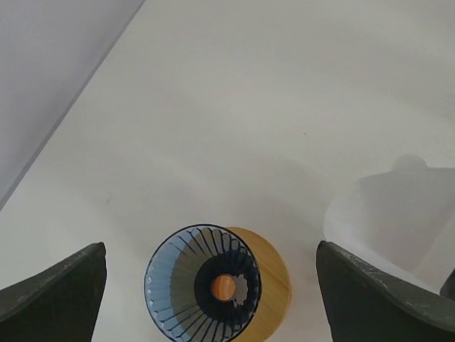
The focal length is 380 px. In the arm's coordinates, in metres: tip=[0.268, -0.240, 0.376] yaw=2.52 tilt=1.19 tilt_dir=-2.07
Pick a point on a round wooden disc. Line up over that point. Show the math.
Round wooden disc: at (270, 283)
Where the gripper would land: (285, 290)
Gap right in the picture ~ -0.013 m
Gap up in the picture ~ 0.006 m
Picture right, in the arm's axes = (cos(yaw), sin(yaw)) = (cos(2.52), sin(2.52)) = (-0.813, 0.582)
Picture up, in the arm's axes = (-sin(yaw), cos(yaw)) = (-0.582, -0.813)
Move = gap right * picture right + gap up * picture up = -0.013 * (-0.813, 0.582) + 0.006 * (-0.582, -0.813) = (0.007, -0.012) m
Target = tip + move = (0.268, -0.240) + (0.007, -0.012) = (0.275, -0.252) m
Distance to move = sqrt(0.007**2 + (-0.012)**2) = 0.014 m
Lined up to begin with (within 0.02 m)? 0.014 < 0.02, so yes
